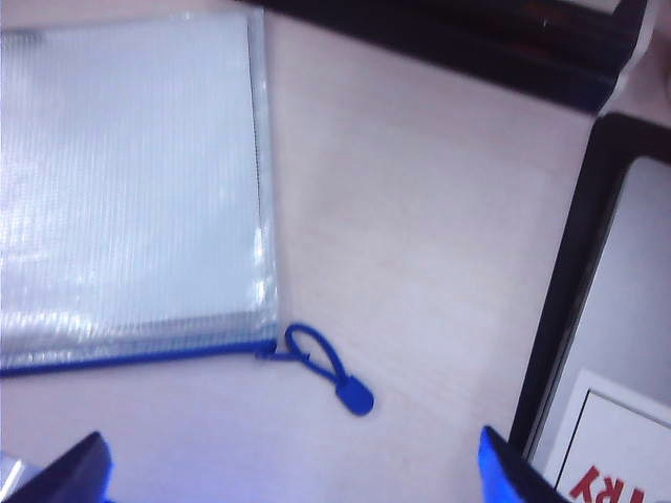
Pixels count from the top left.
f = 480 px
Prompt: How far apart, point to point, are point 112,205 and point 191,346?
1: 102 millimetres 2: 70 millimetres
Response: 1: 102 millimetres

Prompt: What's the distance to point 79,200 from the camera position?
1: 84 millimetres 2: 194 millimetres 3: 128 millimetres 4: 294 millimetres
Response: 4: 294 millimetres

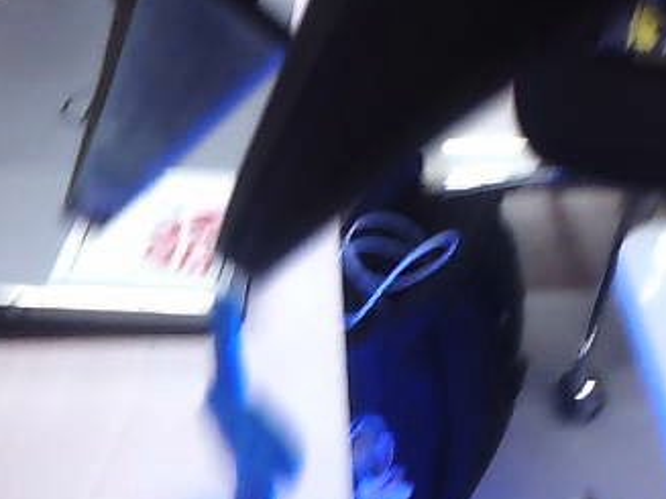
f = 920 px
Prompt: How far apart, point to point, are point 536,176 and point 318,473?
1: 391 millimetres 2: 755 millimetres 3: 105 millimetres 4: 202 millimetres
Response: 2: 755 millimetres

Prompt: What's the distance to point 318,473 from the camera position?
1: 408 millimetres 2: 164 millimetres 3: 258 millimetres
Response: 1: 408 millimetres

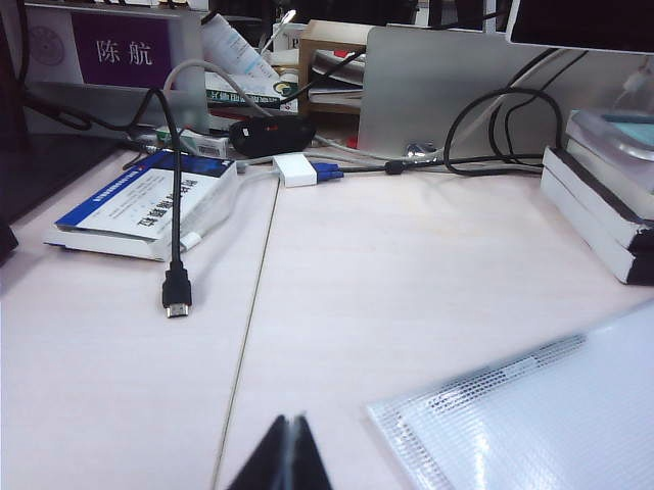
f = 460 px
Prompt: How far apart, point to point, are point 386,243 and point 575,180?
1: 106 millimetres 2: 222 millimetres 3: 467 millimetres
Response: 2: 222 millimetres

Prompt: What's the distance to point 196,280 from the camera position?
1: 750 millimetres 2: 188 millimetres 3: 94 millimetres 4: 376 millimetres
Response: 4: 376 millimetres

